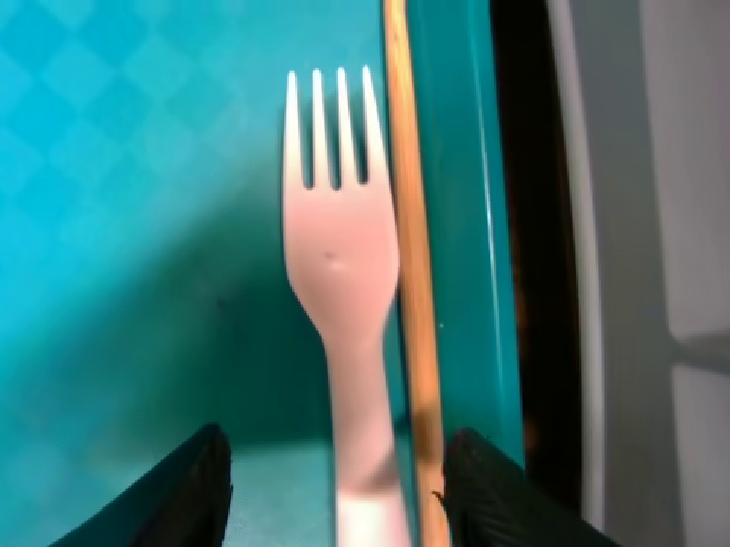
Say the depth of the white four-tined fork near (341,289). 111 mm.
Range to point (552,149)? 120 mm.
Work out whether point (574,316) or point (619,183) is the more distant one. Point (574,316).
How far do you reckon the thin wooden stick near (405,228) is from the white four-tined fork near (341,289)? 20 mm.
I'd like the distance from the camera to the thin wooden stick near (405,228). 115 mm.
Estimate depth: point (53,152). 107 mm.
Point (619,183) from point (2,205), distance? 127 mm.
please estimate depth for point (125,23) 109 mm.
